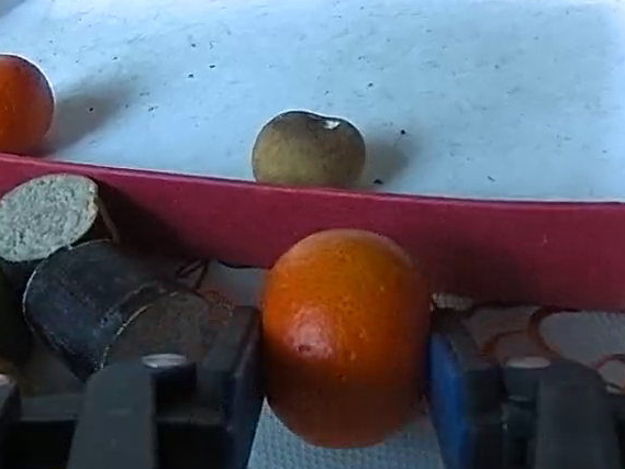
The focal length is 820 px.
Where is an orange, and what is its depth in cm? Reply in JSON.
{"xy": [345, 304], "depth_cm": 12.7}
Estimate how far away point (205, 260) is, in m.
0.223
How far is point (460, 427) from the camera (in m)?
0.100
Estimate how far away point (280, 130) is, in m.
0.225
